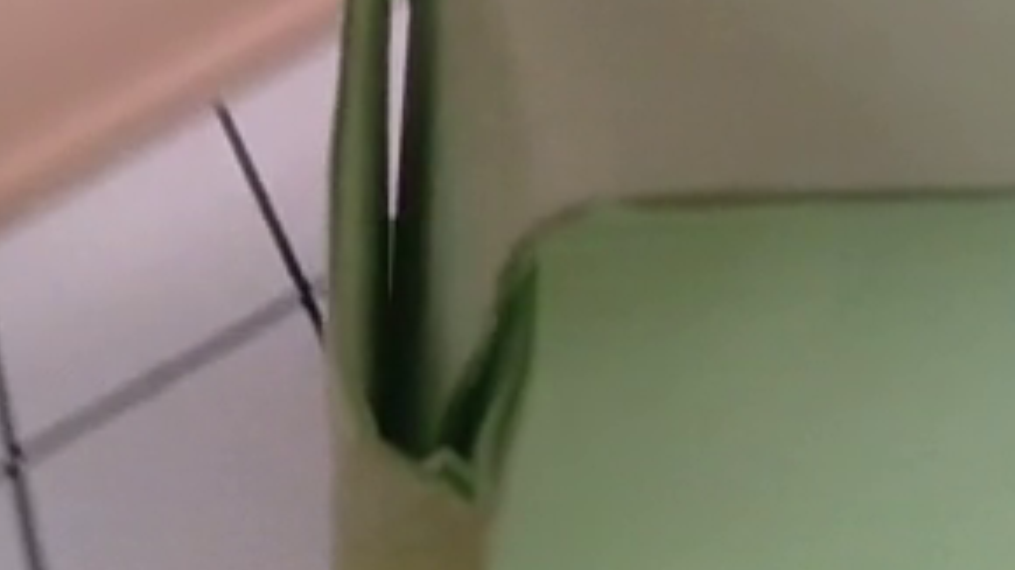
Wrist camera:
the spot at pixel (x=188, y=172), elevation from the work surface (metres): 0.000
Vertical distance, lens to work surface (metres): 0.293
